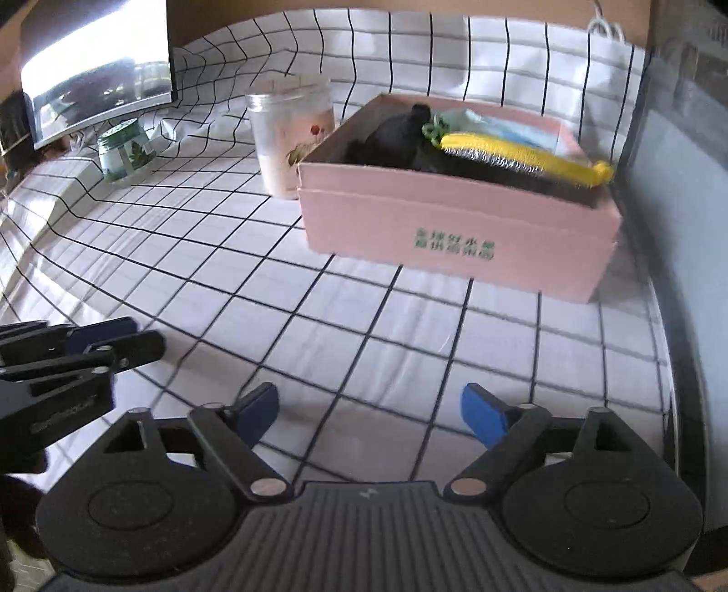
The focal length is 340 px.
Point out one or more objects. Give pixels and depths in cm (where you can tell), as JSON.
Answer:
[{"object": "monitor", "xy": [95, 63]}, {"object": "small green-lidded jar", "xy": [124, 150], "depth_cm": 31.7}, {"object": "tall clear jar", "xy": [293, 136]}, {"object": "pink box", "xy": [455, 227], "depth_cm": 18.6}]

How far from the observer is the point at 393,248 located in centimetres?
21.3

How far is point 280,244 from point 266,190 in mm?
80

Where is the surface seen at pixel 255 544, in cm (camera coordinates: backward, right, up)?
(-4.1, -1.8, -3.6)

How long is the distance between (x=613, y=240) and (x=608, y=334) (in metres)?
0.062

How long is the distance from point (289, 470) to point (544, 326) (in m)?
0.163

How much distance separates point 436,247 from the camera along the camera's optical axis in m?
0.201

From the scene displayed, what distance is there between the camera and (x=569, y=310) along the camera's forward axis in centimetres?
19.3

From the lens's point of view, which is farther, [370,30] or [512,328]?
[370,30]

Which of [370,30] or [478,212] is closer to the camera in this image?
[478,212]

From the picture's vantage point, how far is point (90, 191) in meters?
0.345

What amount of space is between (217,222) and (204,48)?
14.17 inches

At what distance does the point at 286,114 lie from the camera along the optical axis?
0.226m

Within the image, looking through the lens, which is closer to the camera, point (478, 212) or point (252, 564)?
point (252, 564)

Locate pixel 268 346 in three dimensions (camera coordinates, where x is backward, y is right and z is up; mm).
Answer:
(-183, -57, -21)

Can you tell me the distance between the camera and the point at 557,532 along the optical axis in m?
0.040

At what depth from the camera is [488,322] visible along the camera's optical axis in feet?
0.625

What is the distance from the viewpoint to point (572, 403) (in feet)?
0.499
